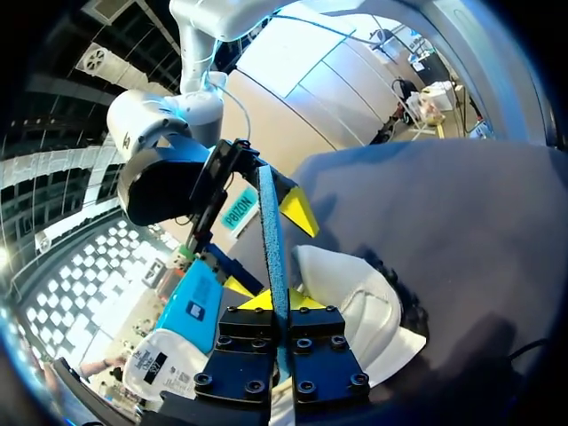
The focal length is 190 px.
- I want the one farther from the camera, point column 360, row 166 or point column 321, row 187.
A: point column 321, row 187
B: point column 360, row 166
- A: point column 321, row 187
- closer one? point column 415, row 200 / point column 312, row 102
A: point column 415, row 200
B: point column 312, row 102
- A: point column 415, row 200
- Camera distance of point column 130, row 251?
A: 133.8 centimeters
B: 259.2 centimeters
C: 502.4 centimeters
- C: 502.4 centimeters
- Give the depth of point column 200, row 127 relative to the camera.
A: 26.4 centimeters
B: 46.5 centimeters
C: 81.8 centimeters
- A: 26.4 centimeters
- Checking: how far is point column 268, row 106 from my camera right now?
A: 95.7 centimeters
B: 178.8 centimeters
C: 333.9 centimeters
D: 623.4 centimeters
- B: 178.8 centimeters
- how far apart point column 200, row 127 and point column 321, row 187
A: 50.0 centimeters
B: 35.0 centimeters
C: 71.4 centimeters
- B: 35.0 centimeters
